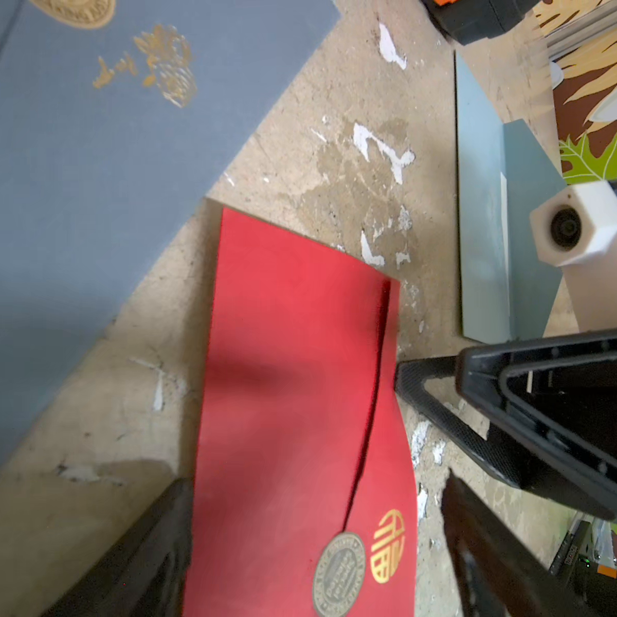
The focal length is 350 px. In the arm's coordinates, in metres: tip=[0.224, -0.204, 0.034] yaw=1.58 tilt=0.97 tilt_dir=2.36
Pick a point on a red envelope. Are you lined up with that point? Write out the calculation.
Red envelope: pixel (303, 459)
Spot straight below the gripper: (268, 477)
Gap right in the image: about 0.015 m
Gap up in the image: about 0.003 m
Image right, in the arm's axes = (cos(yaw), sin(yaw)) = (cos(1.58), sin(1.58)) = (-0.009, 1.000)
Image up, in the arm's axes = (-sin(yaw), cos(yaw)) = (-1.000, -0.009)
Move = gap right * image right + gap up * image up = 0.015 * (-0.009, 1.000) + 0.003 * (-1.000, -0.009) = (-0.003, 0.015) m
Target = tip + move = (0.224, -0.204) + (-0.003, 0.015) = (0.221, -0.189) m
Length of the move = sqrt((-0.003)^2 + 0.015^2) = 0.015 m
Lined up (within 0.02 m)? 0.015 < 0.02, so yes
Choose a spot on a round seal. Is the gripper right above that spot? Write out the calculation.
Round seal: pixel (341, 568)
Spot straight below the gripper: (268, 477)
Gap right in the image: about 0.034 m
Gap up in the image: about -0.037 m
Image right, in the arm's axes = (cos(yaw), sin(yaw)) = (cos(1.58), sin(1.58)) = (-0.009, 1.000)
Image up, in the arm's axes = (-sin(yaw), cos(yaw)) = (-1.000, -0.009)
Move = gap right * image right + gap up * image up = 0.034 * (-0.009, 1.000) + (-0.037) * (-1.000, -0.009) = (0.037, 0.034) m
Target = tip + move = (0.224, -0.204) + (0.037, 0.034) = (0.261, -0.170) m
Length of the move = sqrt(0.037^2 + 0.034^2) = 0.050 m
Lined up (within 0.02 m)? 0.050 >= 0.02, so no
